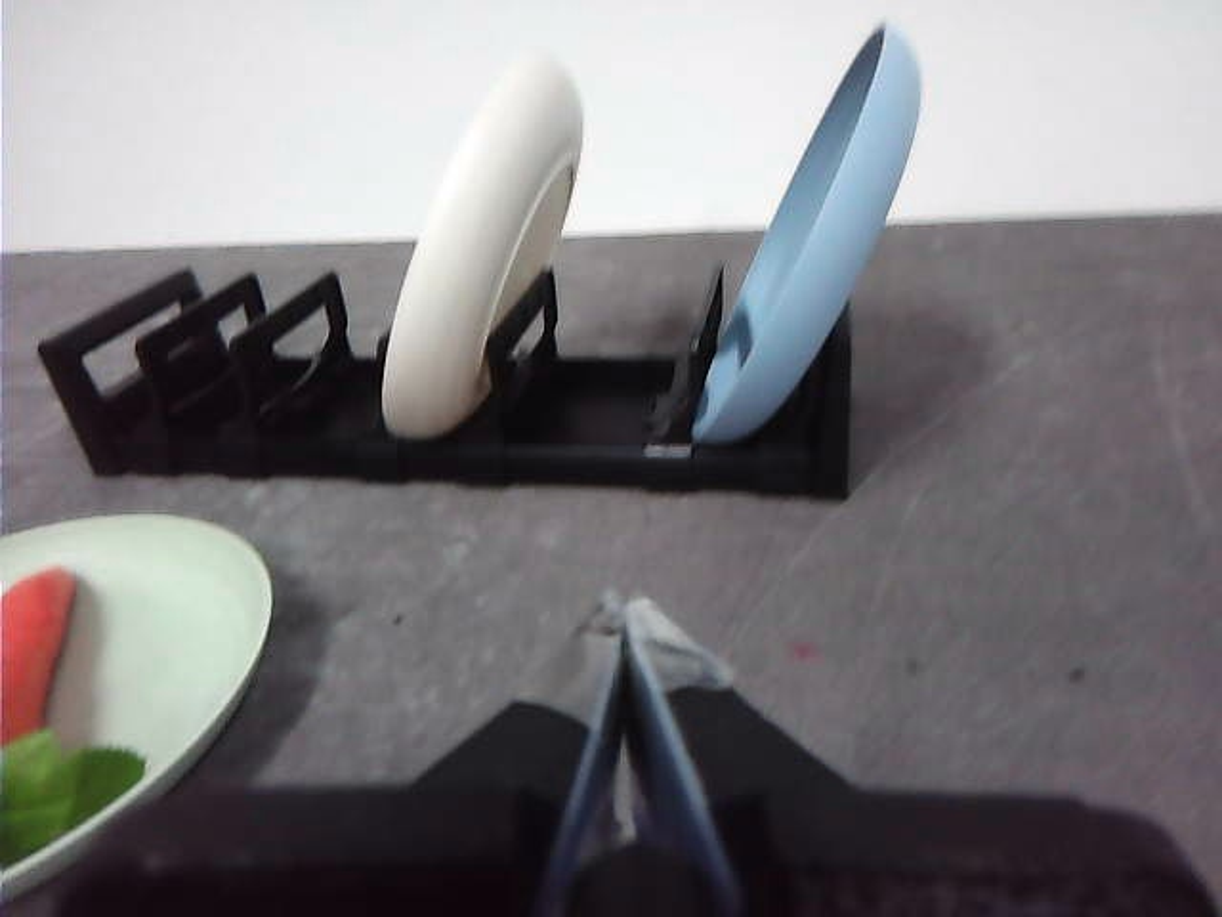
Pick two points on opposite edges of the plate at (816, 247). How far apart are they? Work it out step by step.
Physical span: about 16.7 cm
Edge pixels: (722, 442), (910, 51)
Apparent span = sqrt((910 - 722)^2 + (442 - 51)^2) = 434 px
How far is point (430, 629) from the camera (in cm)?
33.7
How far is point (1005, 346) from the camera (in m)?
0.504
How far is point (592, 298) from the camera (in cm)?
63.5
